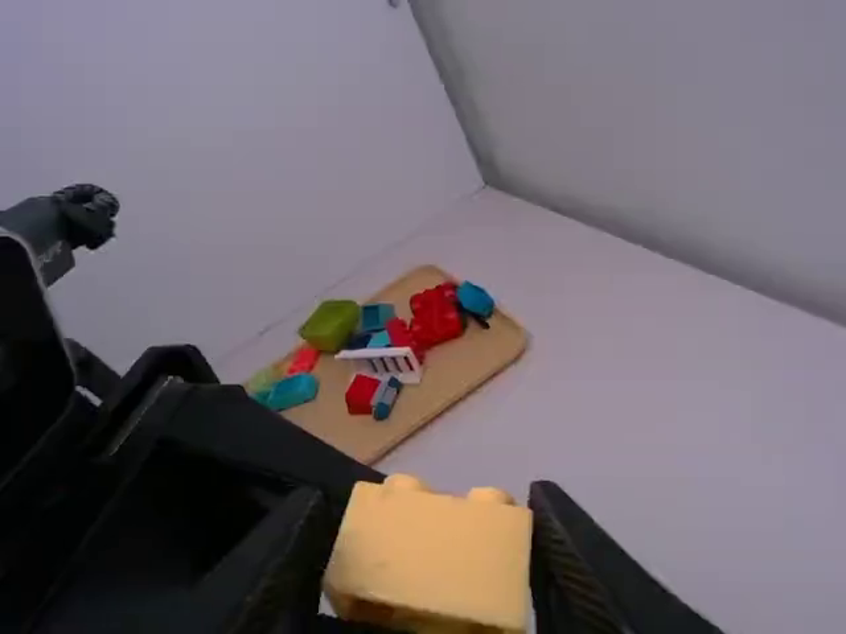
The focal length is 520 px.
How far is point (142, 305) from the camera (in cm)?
74.3
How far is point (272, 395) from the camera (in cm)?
62.6
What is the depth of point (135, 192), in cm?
68.3
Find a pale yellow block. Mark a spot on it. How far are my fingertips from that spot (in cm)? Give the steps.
Where the fingertips would meet: at (428, 513), depth ≈ 9.5 cm
Pale yellow block: at (442, 560), depth ≈ 8.3 cm
Forward = object depth - fingertip depth = 8.3 - 9.5 = -1.2 cm
Right of the fingertips ≈ 0.2 cm
Down from the fingertips ≈ 0.3 cm
Straight-line distance = sqrt(forward^2 + right^2 + down^2) = sqrt((-1.2)^2 + 0.2^2 + 0.3^2) = 1.3 cm
